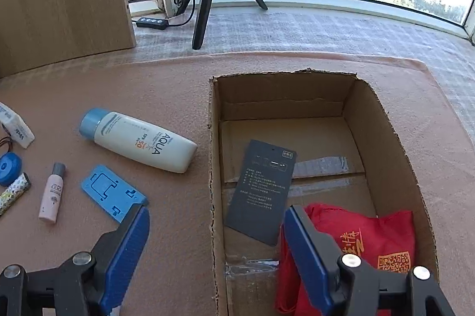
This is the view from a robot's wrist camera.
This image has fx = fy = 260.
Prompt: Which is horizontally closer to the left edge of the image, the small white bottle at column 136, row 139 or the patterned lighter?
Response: the patterned lighter

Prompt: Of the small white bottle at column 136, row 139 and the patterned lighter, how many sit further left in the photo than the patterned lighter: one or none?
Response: none

